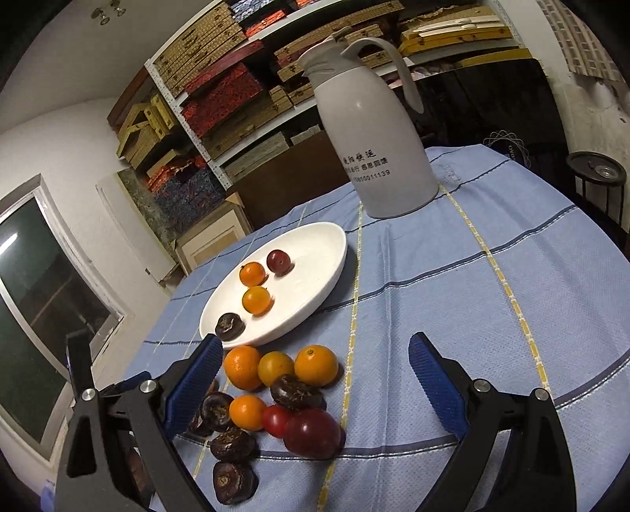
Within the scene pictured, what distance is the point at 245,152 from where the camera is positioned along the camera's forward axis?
1.170m

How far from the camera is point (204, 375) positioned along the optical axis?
0.295 ft

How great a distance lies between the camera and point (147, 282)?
1.271m

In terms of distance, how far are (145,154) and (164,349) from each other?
1465mm

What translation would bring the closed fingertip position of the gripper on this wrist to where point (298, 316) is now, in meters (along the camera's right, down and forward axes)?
(-0.020, 0.012, 0.115)

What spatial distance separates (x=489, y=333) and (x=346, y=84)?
341 millimetres

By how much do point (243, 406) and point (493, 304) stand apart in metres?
0.229

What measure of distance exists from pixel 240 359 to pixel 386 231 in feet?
0.837

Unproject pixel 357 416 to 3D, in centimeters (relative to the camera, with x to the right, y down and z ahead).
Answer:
(3.1, 11.2, 15.7)

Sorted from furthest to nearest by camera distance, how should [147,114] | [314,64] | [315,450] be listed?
[147,114] > [314,64] > [315,450]

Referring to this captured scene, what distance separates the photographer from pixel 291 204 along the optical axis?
1.220m

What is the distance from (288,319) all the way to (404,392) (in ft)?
0.427

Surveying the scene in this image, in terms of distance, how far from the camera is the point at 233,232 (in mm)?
1300

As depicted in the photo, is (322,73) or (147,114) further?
(147,114)

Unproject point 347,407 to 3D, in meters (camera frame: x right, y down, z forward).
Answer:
(0.025, 0.109, 0.167)

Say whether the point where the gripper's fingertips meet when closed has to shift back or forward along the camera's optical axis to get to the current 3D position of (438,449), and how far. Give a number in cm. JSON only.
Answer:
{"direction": "back", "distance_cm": 2.3}

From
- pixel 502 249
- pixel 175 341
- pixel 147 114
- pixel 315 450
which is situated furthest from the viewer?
pixel 147 114

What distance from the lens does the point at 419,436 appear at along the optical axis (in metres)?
0.121

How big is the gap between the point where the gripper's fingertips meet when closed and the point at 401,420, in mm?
91

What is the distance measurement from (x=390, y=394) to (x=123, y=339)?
150.7cm

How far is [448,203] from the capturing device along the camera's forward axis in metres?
0.310

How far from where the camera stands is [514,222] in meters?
0.200

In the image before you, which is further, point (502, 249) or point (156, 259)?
point (156, 259)

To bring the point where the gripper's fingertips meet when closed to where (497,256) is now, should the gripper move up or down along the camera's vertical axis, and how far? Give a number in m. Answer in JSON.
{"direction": "up", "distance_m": 0.048}

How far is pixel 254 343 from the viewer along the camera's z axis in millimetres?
244

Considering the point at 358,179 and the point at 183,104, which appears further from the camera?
the point at 183,104

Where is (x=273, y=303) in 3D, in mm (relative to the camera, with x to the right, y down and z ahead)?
(-62, 50, 339)
